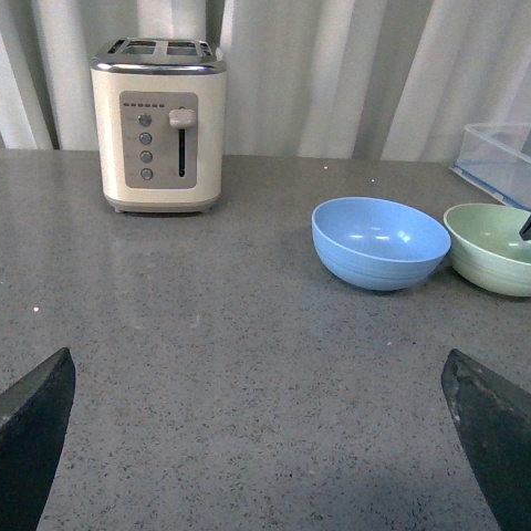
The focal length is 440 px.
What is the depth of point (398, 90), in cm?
73.4
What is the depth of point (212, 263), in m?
0.472
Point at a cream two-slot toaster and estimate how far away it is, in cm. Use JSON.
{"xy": [158, 87], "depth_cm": 46.2}
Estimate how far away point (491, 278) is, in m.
0.416
